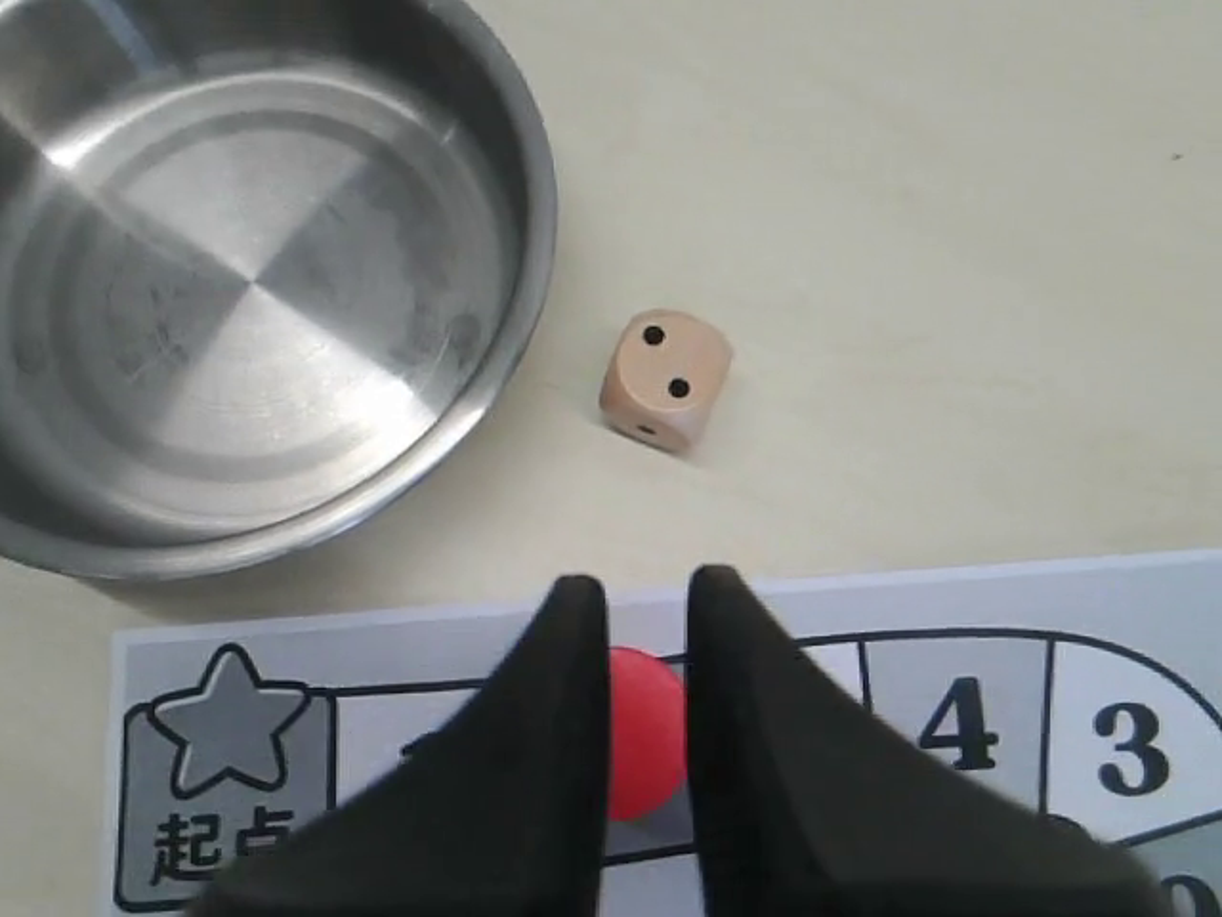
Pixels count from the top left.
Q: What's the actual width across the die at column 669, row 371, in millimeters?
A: about 28 mm
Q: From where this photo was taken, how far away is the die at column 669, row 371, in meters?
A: about 0.244 m
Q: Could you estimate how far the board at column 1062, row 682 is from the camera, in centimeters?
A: about 25.2 cm
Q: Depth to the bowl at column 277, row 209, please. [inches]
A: about 11.2 in
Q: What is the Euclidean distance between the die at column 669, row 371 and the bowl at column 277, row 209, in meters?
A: about 0.132 m
